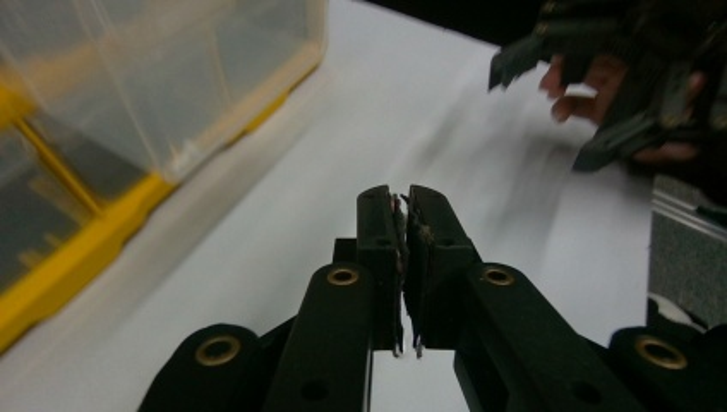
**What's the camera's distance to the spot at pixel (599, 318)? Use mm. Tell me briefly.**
The distance from the camera to the spot at pixel (599, 318) is 256mm.

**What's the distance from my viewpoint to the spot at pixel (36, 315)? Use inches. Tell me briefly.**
From where the picture was taken, the spot at pixel (36, 315) is about 8.4in away.

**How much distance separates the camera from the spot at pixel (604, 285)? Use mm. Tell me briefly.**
The spot at pixel (604, 285) lies at roughly 271mm from the camera.

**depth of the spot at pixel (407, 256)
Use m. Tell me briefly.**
The estimated depth of the spot at pixel (407, 256) from the camera is 0.090m.

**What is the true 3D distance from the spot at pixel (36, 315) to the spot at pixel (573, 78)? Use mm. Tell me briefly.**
distance from the spot at pixel (36, 315) to the spot at pixel (573, 78) is roughly 378mm

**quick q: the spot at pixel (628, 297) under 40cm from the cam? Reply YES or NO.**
YES

